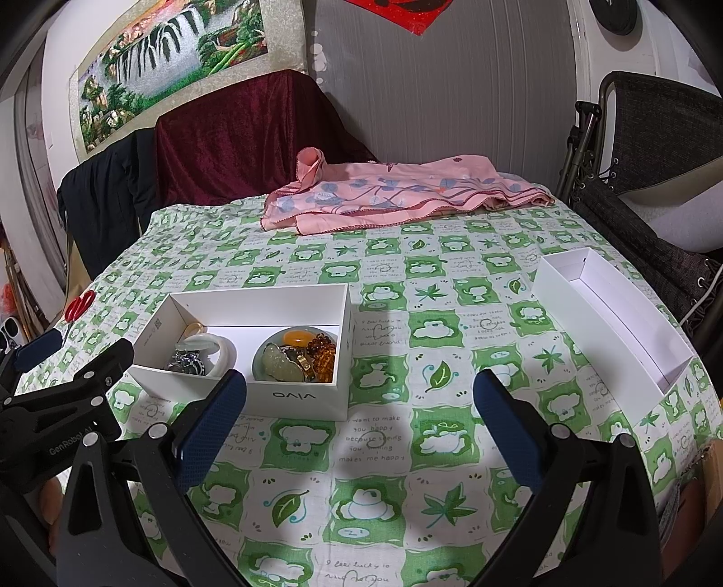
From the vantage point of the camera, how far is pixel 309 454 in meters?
0.154

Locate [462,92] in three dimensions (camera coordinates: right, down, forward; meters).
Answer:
(0.276, -0.546, 0.560)

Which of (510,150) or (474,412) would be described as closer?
(474,412)

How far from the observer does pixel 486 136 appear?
2.043 feet

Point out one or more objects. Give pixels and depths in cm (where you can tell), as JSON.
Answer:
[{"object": "empty white lid", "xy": [606, 325]}, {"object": "pale green jade bangle", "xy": [217, 350]}, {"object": "white cardboard box", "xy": [289, 398], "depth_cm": 15.6}]

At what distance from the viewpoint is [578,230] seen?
342 millimetres

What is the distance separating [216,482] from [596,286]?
1.313 ft

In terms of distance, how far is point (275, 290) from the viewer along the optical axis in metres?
0.223

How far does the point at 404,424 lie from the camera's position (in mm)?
165

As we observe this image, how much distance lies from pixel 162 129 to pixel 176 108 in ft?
0.235

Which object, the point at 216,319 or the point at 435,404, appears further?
the point at 216,319

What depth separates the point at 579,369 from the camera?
16.9 cm

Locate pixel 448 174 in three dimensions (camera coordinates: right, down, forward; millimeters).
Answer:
(210, -286, 585)

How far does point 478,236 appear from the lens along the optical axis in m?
0.348

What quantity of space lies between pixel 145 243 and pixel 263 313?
0.478 m

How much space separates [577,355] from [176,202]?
0.854 meters

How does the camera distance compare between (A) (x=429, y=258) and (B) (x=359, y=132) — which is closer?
(A) (x=429, y=258)

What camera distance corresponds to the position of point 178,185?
0.573 meters
